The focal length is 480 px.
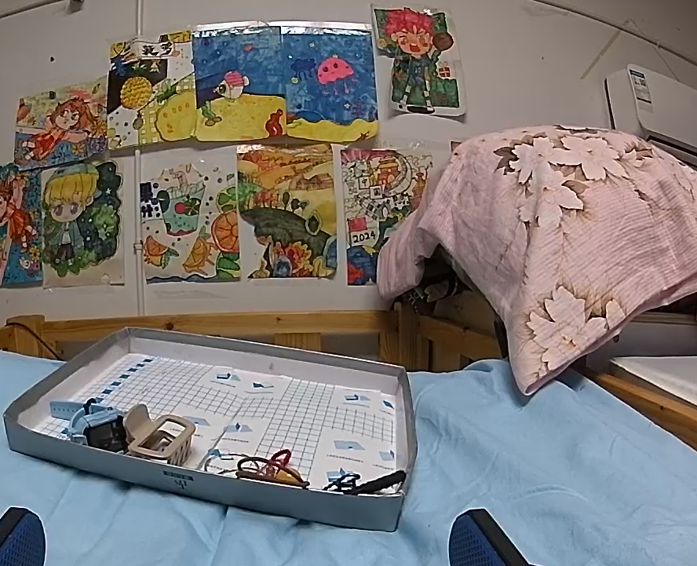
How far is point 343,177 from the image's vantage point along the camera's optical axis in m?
1.289

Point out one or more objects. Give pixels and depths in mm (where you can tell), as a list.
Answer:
- pink floral cloth [593, 238]: 520 mm
- blue watch [99, 428]: 335 mm
- beige clip [166, 440]

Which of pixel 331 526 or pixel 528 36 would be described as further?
pixel 528 36

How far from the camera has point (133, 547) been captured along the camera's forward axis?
9.95 inches

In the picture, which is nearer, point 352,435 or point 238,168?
point 352,435

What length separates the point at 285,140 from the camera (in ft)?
4.149

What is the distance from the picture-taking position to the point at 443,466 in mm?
363

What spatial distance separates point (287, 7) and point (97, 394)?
4.098ft

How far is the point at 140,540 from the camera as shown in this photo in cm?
26.1

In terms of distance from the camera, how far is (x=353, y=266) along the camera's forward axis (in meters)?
1.300

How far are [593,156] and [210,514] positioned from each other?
635mm

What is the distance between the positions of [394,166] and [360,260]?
0.912ft

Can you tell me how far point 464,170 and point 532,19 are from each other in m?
1.064

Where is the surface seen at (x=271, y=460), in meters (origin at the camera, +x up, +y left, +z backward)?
(-0.143, 0.060, -0.368)

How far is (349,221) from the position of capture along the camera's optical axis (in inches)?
50.99

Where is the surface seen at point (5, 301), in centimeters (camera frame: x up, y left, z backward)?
(-1.5, 98.8, -115.7)

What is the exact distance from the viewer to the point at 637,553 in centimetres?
18.8

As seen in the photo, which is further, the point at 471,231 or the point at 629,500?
the point at 471,231
